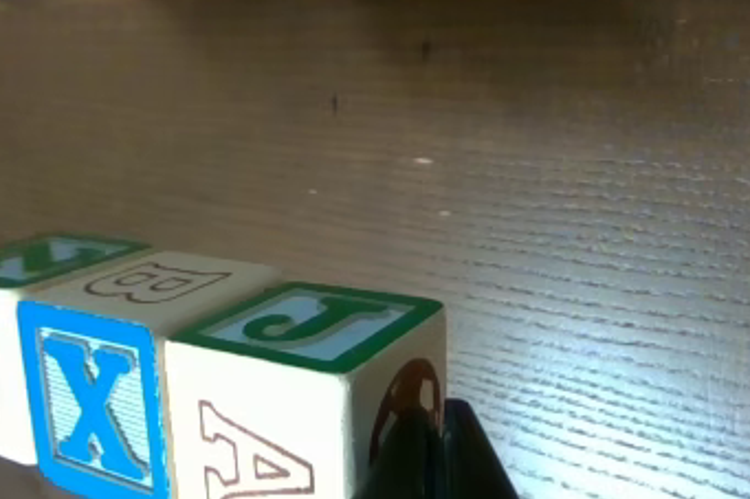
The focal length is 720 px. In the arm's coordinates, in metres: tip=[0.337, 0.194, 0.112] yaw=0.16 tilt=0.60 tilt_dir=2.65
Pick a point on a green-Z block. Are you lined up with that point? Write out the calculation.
Green-Z block: pixel (313, 326)
Spot straight below the gripper: (621, 297)
Offset right in the image ≈ -0.016 m
Offset up in the image ≈ 0.017 m (measured in the arm's xy plane; from this camera angle, the point appears below the landing spot)
Image right, in the arm's axes = (cos(yaw), sin(yaw)) = (cos(0.16), sin(0.16)) = (0.987, 0.159)
Image up, in the arm's axes = (-sin(yaw), cos(yaw)) = (-0.159, 0.987)
Move = offset right × image right + offset up × image up = -0.016 × (0.987, 0.159) + 0.017 × (-0.159, 0.987) = (-0.018, 0.014) m
Goal = tip + move = (0.337, 0.194) + (-0.018, 0.014) = (0.319, 0.208) m
Length of the move = √((-0.018)² + 0.014²) = 0.023 m
Lined up (within 0.02 m)? 0.023 ≥ 0.02, so no
